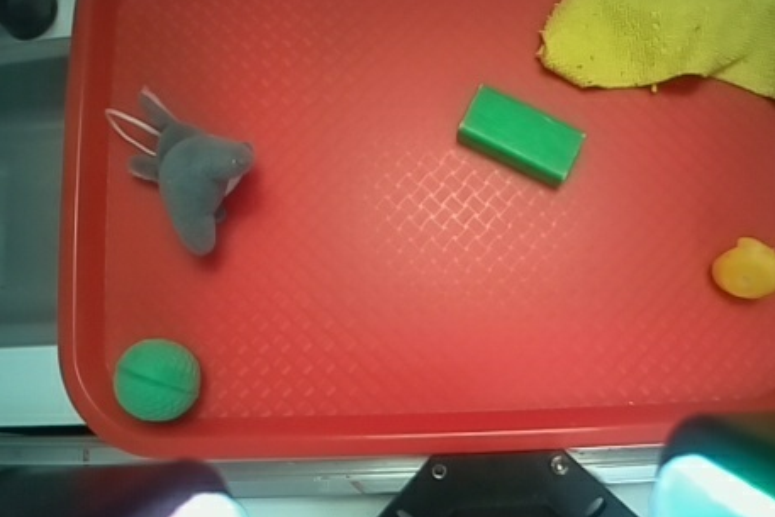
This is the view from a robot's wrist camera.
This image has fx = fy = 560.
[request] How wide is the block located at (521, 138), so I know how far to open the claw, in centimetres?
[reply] It's about 3.4 cm across.
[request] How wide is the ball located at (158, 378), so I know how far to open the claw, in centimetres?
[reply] It's about 4.1 cm across.
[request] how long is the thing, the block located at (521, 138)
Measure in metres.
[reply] It measures roughly 0.063 m.
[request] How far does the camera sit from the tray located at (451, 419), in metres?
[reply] Around 0.290 m.
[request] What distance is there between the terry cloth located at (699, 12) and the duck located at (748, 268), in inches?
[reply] Approximately 5.7 in.
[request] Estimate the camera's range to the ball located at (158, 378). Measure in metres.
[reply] About 0.272 m from the camera.
